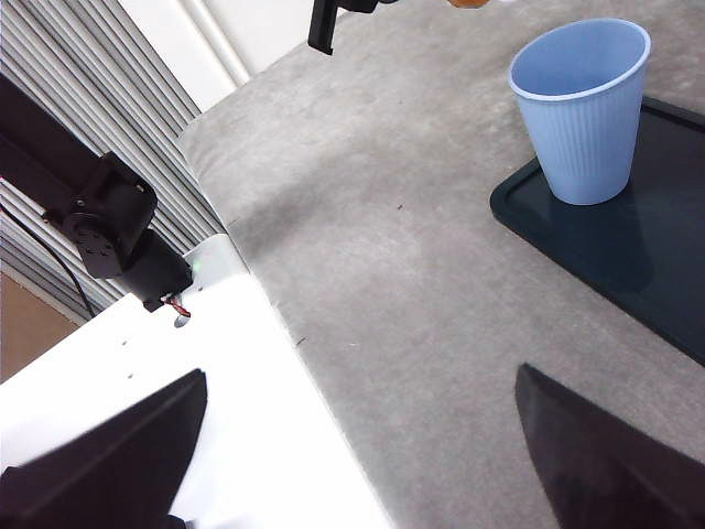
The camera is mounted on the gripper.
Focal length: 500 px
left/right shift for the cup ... Right 151mm.
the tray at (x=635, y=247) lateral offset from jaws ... Right 183mm.
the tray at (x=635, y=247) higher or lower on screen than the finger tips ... Higher.
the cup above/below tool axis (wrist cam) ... Up 66mm.
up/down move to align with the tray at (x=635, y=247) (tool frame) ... Down 39mm.
